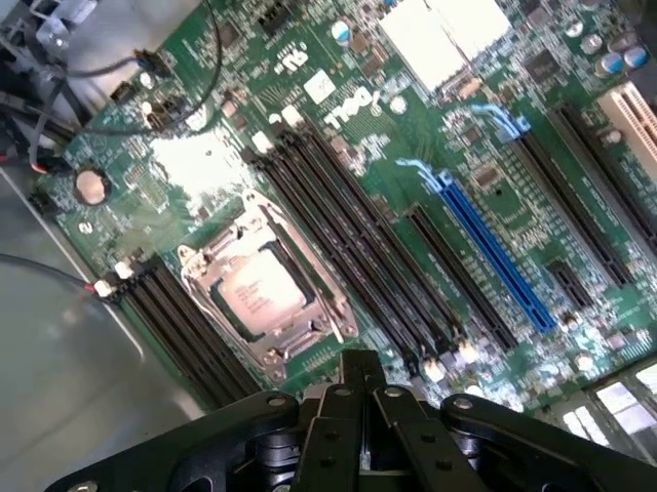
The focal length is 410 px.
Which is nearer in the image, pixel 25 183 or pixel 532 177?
pixel 532 177

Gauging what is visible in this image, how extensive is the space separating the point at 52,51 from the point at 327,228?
0.207 m

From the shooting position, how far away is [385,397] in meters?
0.107

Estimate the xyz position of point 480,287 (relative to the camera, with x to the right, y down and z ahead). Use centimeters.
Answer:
(8.1, 1.9, 21.2)

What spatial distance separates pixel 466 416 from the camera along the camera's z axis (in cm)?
9.7

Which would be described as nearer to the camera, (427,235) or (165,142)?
(427,235)

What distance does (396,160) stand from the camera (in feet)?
0.682

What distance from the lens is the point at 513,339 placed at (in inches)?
8.10

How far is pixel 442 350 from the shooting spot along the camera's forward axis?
8.09 inches

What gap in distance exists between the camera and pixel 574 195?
7.33 inches

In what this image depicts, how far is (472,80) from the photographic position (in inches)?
7.59

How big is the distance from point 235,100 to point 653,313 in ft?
0.790

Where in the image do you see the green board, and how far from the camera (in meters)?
[191,163], 0.232 meters

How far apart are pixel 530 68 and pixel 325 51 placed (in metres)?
0.098

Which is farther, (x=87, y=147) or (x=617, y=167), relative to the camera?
(x=87, y=147)

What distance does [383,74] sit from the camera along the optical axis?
201mm

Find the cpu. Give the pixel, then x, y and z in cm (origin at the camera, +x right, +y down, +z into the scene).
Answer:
[259, 290], at (-3.9, 2.3, 23.1)

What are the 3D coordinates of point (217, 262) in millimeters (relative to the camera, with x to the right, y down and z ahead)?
(-65, 7, 236)

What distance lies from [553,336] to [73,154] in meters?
0.298

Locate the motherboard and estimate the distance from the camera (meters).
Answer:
(338,153), 0.212 meters

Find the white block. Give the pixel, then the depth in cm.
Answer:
(441, 36), 18.2 cm
